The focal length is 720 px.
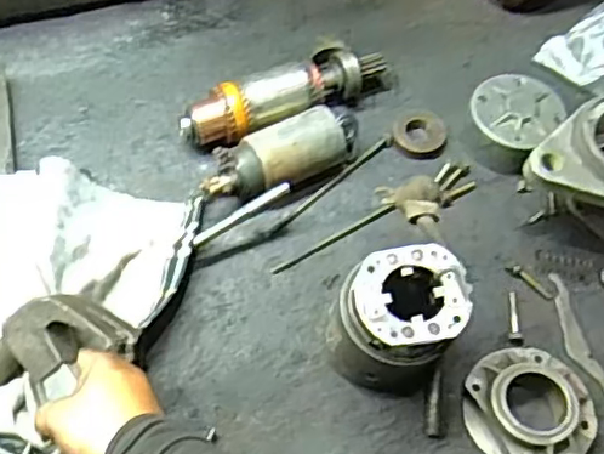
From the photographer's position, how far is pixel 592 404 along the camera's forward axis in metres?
0.544

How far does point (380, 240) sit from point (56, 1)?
39.3 centimetres

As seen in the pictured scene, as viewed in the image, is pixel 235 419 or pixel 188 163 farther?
pixel 188 163

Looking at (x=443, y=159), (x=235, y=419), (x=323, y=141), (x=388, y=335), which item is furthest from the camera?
(x=443, y=159)

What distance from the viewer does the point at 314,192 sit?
0.628m

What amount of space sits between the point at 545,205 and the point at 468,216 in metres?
0.066

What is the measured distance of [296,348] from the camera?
1.825 feet

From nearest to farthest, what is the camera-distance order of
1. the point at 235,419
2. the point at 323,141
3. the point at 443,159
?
the point at 235,419
the point at 323,141
the point at 443,159

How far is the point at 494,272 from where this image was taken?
0.608 meters

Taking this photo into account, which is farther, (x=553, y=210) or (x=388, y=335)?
(x=553, y=210)

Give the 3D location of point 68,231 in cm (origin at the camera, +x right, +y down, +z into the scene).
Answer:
(-18.5, 0.3, 55.1)

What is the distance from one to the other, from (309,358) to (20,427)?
222 millimetres

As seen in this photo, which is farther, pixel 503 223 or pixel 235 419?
pixel 503 223

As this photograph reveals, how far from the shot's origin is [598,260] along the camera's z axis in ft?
2.028

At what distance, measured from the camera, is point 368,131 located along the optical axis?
69.5 centimetres

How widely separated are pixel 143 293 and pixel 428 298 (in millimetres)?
210

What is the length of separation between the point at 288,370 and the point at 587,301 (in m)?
0.246

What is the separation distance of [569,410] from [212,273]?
28.0 cm

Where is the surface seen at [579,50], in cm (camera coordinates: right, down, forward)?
(25.3, -16.2, 71.8)

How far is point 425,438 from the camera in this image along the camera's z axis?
53.9cm

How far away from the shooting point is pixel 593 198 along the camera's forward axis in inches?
21.99

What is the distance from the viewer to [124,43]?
2.294 feet

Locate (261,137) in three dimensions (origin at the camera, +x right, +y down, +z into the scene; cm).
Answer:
(-3.4, -7.3, 59.5)
